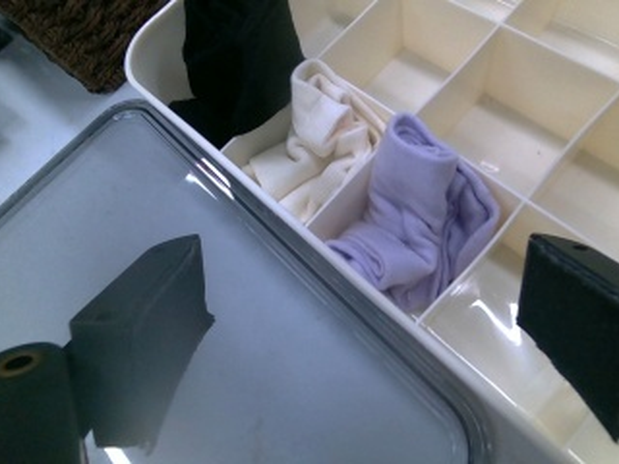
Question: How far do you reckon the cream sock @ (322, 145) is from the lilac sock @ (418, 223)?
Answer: ~0.054 metres

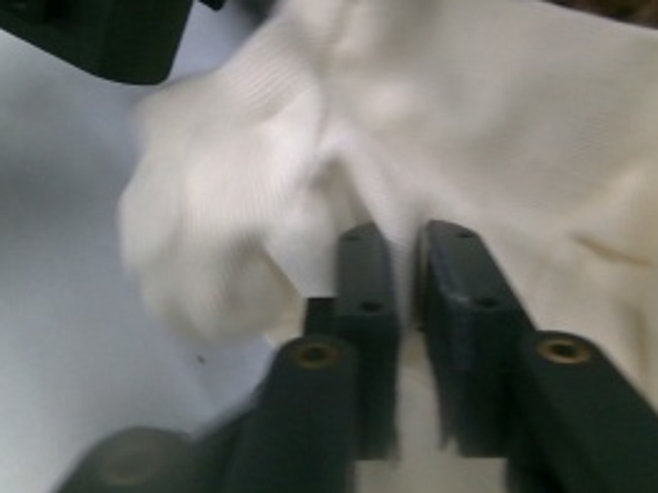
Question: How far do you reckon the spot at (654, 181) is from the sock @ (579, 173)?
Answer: ~0.012 metres

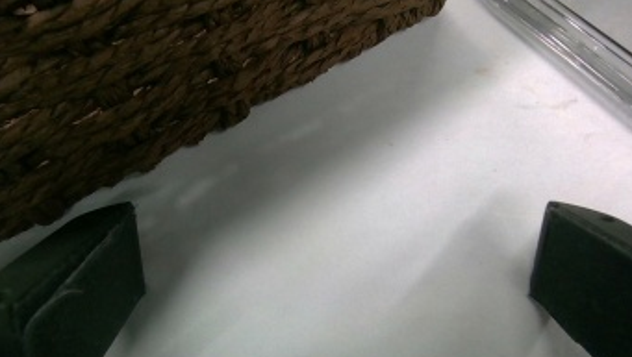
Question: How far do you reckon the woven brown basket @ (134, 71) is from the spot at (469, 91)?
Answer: ~0.094 metres

